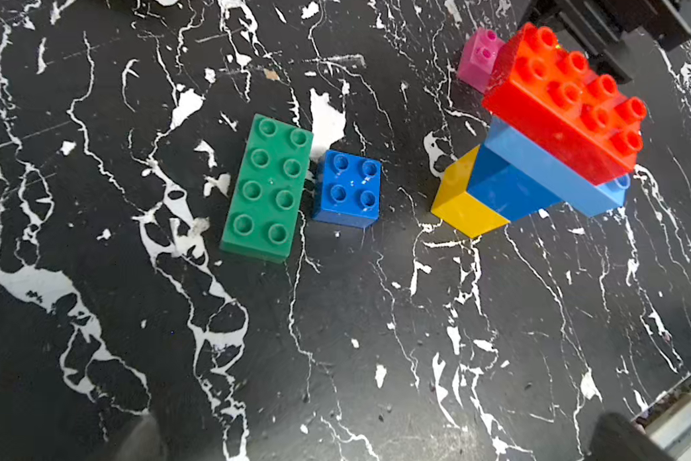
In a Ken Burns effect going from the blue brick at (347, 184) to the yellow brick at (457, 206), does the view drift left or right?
right
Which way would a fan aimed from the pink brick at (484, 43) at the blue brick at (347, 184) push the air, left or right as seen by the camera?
left
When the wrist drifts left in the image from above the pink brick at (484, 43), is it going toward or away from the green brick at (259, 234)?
toward
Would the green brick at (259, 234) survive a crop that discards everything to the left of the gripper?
no
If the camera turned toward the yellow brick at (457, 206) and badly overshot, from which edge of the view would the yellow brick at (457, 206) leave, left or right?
left
